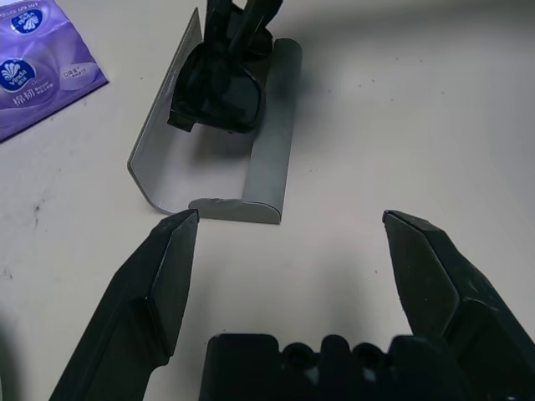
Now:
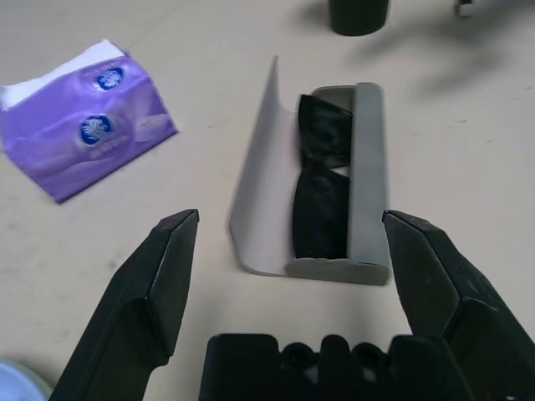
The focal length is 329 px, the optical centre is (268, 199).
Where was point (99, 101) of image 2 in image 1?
[16, 45]
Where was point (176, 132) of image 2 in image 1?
[107, 82]
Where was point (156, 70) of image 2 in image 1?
[92, 17]
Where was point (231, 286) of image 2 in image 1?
[145, 225]
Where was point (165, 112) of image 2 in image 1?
[92, 60]
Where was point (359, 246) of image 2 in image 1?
[251, 187]
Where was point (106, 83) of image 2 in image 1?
[24, 26]
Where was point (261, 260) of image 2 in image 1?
[172, 202]
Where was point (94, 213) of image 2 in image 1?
[20, 160]
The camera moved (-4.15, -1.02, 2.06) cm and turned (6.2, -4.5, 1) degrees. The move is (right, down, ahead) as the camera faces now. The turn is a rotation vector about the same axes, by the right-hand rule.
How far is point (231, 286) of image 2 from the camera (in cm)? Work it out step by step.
Match in image 1: (145, 225)
Lens distortion: small
Without the rotation = (145, 225) rotated by (-6.2, 4.5, -1) degrees = (173, 262)
Shift in x = 173 − 231 = -58 px
Pixels from centre = 173 − 268 = -95 px
Depth = (focal length × move right − pixels from centre × move ahead) ÷ shift = (329 × (-4.15) − (-95) × 2.06) ÷ (-58) = (-1365.35 − (-195.7)) ÷ (-58) = -1169.65 ÷ (-58) = 20.2 cm
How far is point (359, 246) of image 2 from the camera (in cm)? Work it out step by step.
Match in image 1: (251, 187)
Lens distortion: small
Without the rotation = (251, 187) rotated by (-6.2, 4.5, -1) degrees = (277, 223)
Shift in x = 277 − 359 = -82 px
Pixels from centre = 277 − 268 = 9 px
Depth = (focal length × move right − pixels from centre × move ahead) ÷ shift = (329 × (-4.15) − 9 × 2.06) ÷ (-82) = (-1365.35 − 18.54) ÷ (-82) = -1383.89 ÷ (-82) = 16.9 cm
